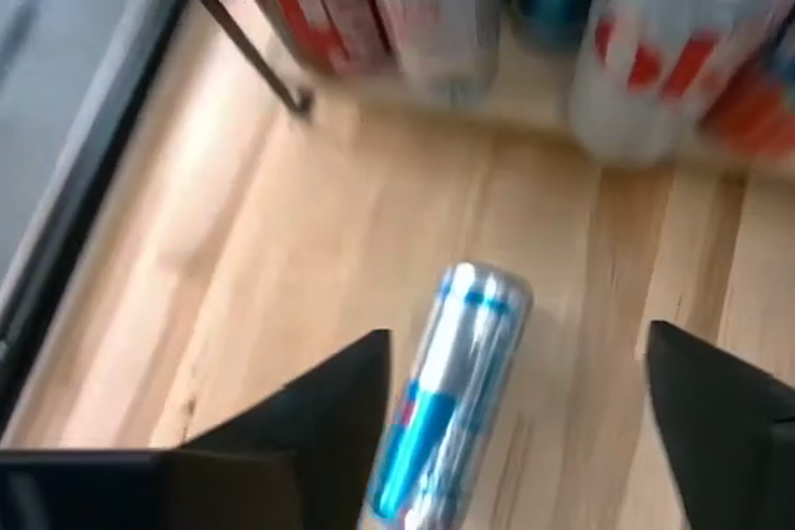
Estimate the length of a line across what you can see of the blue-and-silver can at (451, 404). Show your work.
True span: about 4.8 cm
Endpoints: (404, 389), (494, 418)
Apparent span = sqrt((494 - 404)^2 + (418 - 389)^2) = 95 px
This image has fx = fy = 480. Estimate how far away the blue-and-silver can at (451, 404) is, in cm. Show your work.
Distance from the camera = focal length * true span / apparent span = 480 * 4.8 / 95 = 24.3 cm
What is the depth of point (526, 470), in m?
0.269
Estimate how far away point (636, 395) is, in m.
0.273
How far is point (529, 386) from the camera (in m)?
0.279
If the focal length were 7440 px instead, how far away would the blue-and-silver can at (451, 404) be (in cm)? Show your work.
Distance from the camera = focal length * true span / apparent span = 7440 * 4.8 / 95 = 375.9 cm
